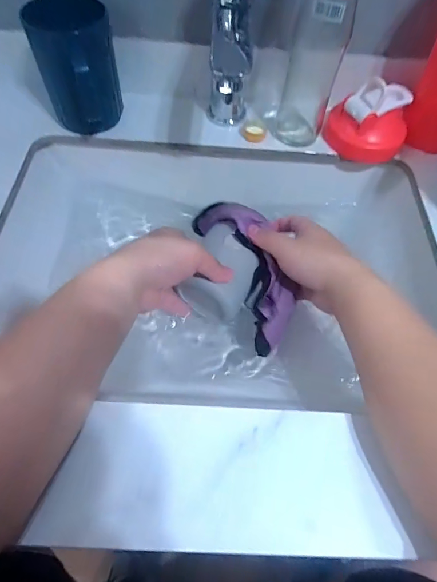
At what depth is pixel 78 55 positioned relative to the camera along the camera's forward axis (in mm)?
358

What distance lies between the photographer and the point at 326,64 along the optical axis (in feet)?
1.37

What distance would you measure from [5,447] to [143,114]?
0.40 m

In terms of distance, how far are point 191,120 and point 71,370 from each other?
0.34 metres

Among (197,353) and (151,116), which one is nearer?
(197,353)

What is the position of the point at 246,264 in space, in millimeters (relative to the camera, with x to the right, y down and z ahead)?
(30, -28, 393)

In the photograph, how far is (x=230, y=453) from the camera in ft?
0.88

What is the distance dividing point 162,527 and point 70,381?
0.12 m

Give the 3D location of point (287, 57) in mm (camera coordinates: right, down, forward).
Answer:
(80, -272, 427)

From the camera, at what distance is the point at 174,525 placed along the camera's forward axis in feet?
0.80

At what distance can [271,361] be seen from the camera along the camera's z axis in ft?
1.32

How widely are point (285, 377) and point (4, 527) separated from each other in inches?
10.38

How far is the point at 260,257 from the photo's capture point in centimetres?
39.2

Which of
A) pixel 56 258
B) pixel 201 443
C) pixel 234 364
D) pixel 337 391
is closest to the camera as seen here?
pixel 201 443

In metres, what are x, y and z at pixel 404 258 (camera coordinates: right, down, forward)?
(0.212, -0.037, 0.418)

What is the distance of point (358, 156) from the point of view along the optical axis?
0.43 meters

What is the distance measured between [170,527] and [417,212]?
15.27 inches

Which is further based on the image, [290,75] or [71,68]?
[290,75]

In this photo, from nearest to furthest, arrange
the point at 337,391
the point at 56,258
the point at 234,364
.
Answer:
the point at 337,391
the point at 234,364
the point at 56,258

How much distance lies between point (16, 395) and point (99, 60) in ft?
1.09

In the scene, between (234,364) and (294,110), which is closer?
(234,364)

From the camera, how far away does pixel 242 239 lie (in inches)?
15.31

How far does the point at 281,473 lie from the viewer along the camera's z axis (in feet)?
0.86
